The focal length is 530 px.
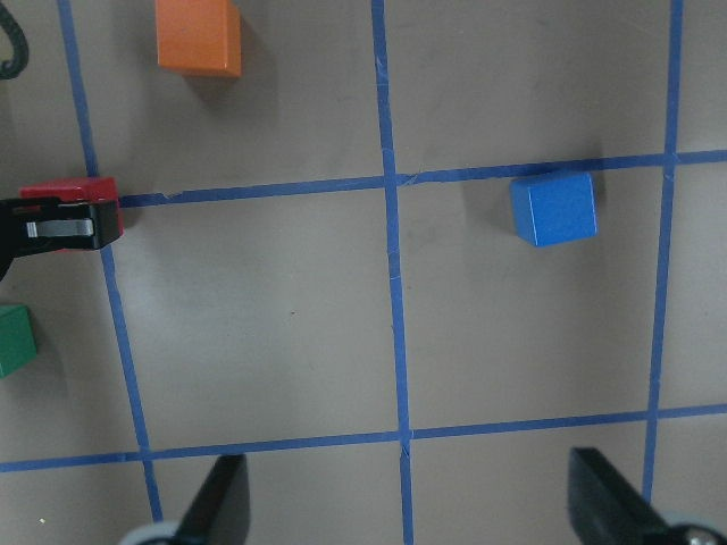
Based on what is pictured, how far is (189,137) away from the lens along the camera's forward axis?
0.43 meters

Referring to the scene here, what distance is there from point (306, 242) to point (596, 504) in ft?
1.16

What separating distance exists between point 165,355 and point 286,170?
199 mm

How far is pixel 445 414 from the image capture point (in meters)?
0.49

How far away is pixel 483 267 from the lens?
0.46m

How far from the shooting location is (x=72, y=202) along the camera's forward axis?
1.081 ft

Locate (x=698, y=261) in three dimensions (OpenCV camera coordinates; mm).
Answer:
(293, -10, 465)

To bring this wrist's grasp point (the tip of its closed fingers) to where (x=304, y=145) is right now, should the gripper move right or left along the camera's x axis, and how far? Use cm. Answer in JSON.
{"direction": "left", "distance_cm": 6.2}

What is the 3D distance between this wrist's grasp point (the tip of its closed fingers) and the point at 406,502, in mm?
393

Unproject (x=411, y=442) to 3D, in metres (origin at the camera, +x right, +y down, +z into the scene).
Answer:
(0.043, 0.161, 0.500)

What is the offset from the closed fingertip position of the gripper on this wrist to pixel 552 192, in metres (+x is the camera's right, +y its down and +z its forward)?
(0.129, -0.118, 0.237)

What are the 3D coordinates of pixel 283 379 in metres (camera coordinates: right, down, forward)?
(-0.075, 0.098, 0.482)

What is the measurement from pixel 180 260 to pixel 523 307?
303 millimetres

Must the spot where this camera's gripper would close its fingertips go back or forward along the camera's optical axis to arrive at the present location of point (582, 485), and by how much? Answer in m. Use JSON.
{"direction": "back", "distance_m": 0.024}

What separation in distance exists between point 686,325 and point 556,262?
5.44 inches

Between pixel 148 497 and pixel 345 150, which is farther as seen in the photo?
pixel 148 497

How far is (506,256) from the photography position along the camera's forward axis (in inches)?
18.10

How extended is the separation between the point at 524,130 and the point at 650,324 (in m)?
0.21

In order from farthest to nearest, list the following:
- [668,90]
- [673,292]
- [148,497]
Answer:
[148,497], [673,292], [668,90]

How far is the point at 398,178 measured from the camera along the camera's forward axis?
44.2cm

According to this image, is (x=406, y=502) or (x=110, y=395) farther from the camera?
(x=406, y=502)

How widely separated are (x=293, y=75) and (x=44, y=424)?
38.8 centimetres

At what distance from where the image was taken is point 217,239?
1.478ft

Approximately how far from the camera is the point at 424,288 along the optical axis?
0.47 metres

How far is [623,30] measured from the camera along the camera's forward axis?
419mm

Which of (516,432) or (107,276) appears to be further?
(516,432)

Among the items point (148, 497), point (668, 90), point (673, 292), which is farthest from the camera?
point (148, 497)
